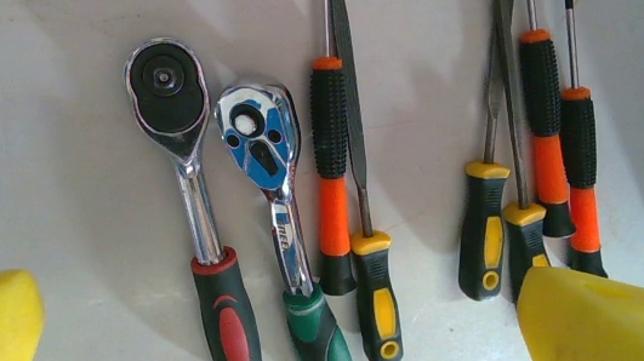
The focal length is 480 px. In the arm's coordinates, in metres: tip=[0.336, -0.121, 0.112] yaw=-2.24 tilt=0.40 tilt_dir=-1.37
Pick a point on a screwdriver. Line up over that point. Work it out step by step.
Screwdriver: pixel (579, 130)
Where the gripper would land: (214, 174)
Offset right in the picture ≈ 0.161 m
Offset up in the picture ≈ 0.009 m
Picture right, in the arm's axes = (cos(yaw), sin(yaw)) = (cos(-2.24), sin(-2.24)) = (-0.620, -0.784)
Picture up, in the arm's axes = (-sin(yaw), cos(yaw)) = (0.784, -0.620)
Move = offset right * picture right + offset up * picture up = 0.161 * (-0.620, -0.784) + 0.009 * (0.784, -0.620) = (-0.093, -0.132) m
Goal = tip + move = (0.336, -0.121) + (-0.093, -0.132) = (0.243, -0.253) m
Length of the move = sqrt((-0.093)^2 + (-0.132)^2) = 0.161 m
Lined up to begin with (within 0.02 m)? 0.161 >= 0.02, so no
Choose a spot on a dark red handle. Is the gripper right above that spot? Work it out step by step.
Dark red handle: pixel (226, 305)
Where the gripper would land: (214, 174)
Offset right in the picture ≈ 0.000 m
Offset up in the picture ≈ -0.046 m
Picture right, in the arm's axes = (cos(yaw), sin(yaw)) = (cos(-2.24), sin(-2.24)) = (-0.620, -0.784)
Picture up, in the arm's axes = (-sin(yaw), cos(yaw)) = (0.784, -0.620)
Move = offset right * picture right + offset up * picture up = 0.000 * (-0.620, -0.784) + (-0.046) * (0.784, -0.620) = (-0.036, 0.029) m
Goal = tip + move = (0.336, -0.121) + (-0.036, 0.029) = (0.300, -0.092) m
Length of the move = sqrt((-0.036)^2 + 0.029^2) = 0.046 m
Lined up (within 0.02 m)? 0.046 >= 0.02, so no
